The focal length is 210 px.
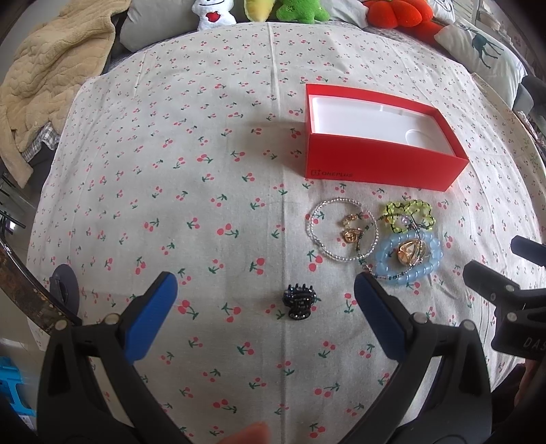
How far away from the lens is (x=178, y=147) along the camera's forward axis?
0.727 ft

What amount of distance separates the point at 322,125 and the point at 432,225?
0.152 metres

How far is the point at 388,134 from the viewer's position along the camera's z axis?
17.5 cm

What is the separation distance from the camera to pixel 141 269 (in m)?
0.164

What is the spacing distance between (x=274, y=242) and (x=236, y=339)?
3.24 inches

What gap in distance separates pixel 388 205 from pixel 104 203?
31.4 cm

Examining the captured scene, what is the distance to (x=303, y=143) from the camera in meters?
0.220

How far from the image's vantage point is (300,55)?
0.303m

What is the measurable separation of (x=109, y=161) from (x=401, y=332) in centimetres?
34.3

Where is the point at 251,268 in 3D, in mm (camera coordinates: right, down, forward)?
(-10, 42, 160)

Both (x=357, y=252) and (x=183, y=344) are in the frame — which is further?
(x=357, y=252)

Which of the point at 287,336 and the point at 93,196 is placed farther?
the point at 93,196

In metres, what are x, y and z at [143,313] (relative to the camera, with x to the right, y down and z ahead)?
(-0.049, 0.039, 0.068)

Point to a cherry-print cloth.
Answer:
(204, 191)

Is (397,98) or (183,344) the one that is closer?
(183,344)

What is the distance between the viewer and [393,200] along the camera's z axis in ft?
0.586

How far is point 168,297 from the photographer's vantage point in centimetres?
9.3

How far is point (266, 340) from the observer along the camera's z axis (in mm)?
131

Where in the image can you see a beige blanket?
(44, 71)
